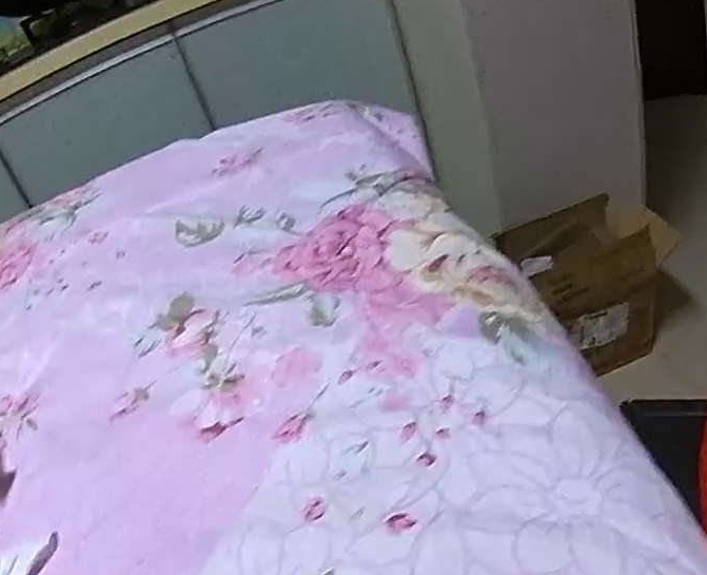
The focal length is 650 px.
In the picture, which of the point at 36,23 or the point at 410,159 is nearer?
the point at 410,159

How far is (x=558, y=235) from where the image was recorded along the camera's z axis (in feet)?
3.680

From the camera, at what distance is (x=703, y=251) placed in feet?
4.436

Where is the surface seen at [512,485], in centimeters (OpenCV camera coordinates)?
(5.3, 6.3, 20.1)

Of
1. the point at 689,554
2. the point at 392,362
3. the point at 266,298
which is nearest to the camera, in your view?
the point at 689,554

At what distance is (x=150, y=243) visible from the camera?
0.414 m

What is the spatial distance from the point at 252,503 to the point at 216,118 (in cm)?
101.5

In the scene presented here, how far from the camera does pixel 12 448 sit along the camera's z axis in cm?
28.8

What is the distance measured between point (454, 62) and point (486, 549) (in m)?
0.951

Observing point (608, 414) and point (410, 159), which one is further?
point (410, 159)

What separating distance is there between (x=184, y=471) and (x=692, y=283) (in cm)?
131.2

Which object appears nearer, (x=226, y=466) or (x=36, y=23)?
(x=226, y=466)

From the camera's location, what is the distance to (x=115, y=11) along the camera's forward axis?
1119 millimetres

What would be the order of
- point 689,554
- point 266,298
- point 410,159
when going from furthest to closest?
point 410,159 → point 266,298 → point 689,554

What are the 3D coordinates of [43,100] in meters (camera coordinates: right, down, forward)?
(-0.521, -0.351, 1.010)

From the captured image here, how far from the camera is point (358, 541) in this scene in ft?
0.641

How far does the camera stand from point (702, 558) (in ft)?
0.552

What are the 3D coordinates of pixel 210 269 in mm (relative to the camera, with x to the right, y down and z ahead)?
(-80, -12, 360)

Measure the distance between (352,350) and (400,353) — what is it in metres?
0.021

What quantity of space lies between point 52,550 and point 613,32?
42.46 inches

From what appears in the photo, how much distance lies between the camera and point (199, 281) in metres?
0.354

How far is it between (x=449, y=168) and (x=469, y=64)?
298 mm

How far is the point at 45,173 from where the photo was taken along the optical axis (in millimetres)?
1069
